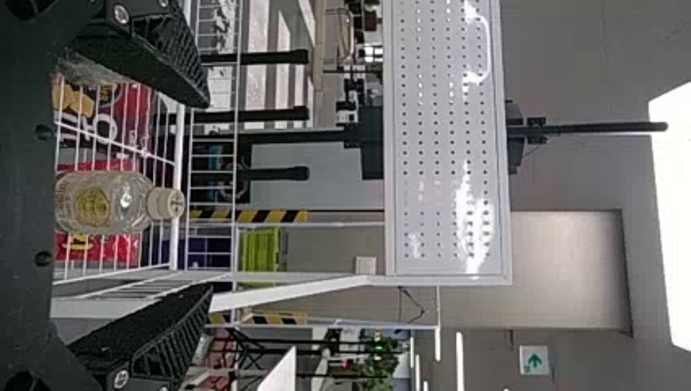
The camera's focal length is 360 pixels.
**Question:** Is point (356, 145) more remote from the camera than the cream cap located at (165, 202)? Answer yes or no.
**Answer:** Yes

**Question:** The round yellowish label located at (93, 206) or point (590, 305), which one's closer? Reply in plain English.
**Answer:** Of the two, point (590, 305) and the round yellowish label located at (93, 206), the one nearest the camera is the round yellowish label located at (93, 206).

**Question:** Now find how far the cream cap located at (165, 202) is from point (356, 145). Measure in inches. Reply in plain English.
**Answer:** Measured point to point, point (356, 145) and the cream cap located at (165, 202) are 47.4 inches apart.

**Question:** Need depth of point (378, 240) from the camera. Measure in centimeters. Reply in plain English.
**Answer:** Looking through the camera, point (378, 240) is about 217.3 centimeters away.

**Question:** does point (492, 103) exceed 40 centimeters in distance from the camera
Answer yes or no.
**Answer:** Yes

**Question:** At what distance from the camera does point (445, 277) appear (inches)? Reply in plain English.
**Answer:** The depth of point (445, 277) is 21.2 inches.

